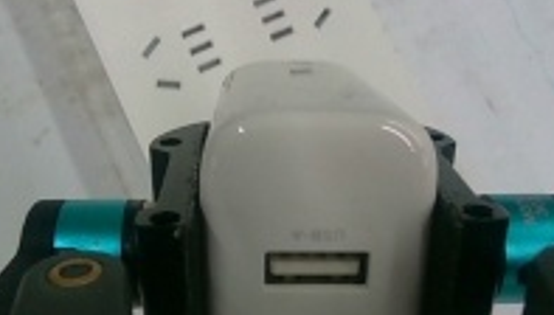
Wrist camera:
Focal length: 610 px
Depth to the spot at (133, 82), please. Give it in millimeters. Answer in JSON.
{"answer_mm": 192}
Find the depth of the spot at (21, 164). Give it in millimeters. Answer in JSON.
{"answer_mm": 212}
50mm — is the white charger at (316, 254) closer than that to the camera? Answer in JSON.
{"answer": false}
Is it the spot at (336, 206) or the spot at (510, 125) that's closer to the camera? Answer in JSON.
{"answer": "spot at (336, 206)"}
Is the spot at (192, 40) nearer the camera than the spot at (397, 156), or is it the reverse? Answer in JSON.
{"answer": "spot at (397, 156)"}
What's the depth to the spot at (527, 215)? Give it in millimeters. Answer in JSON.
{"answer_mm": 91}
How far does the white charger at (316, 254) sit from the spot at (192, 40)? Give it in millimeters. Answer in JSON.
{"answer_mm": 124}
